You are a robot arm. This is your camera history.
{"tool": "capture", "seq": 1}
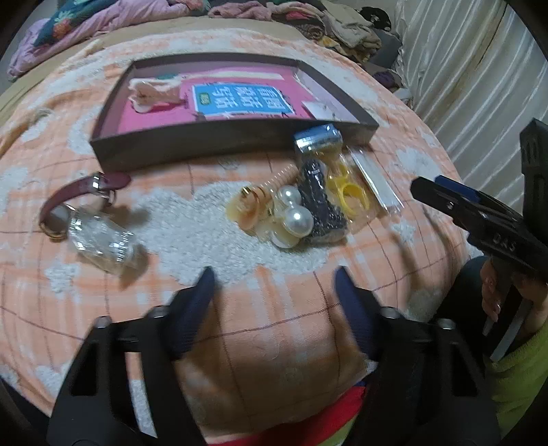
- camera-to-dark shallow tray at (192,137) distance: 14.8 cm
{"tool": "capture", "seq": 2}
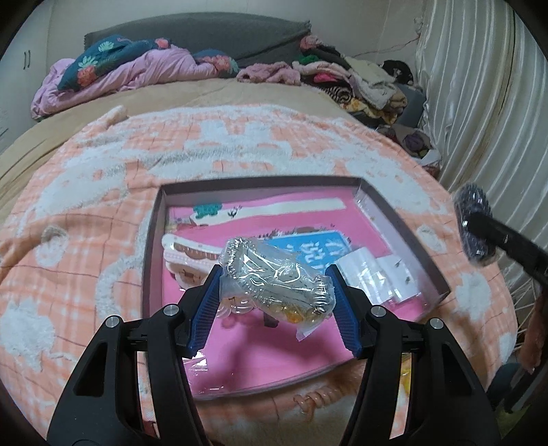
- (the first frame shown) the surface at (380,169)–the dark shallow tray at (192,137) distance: 22.2 cm
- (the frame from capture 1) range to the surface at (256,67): 30.2 cm
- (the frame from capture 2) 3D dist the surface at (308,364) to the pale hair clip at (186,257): 14.1 cm
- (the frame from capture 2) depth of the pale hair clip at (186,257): 17.3 cm
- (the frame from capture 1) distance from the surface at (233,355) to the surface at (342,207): 15.1 cm
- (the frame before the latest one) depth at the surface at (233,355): 11.0 cm
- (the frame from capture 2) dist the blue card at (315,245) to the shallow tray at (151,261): 17.6 cm
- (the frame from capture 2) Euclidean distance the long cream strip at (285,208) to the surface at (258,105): 51.0 cm
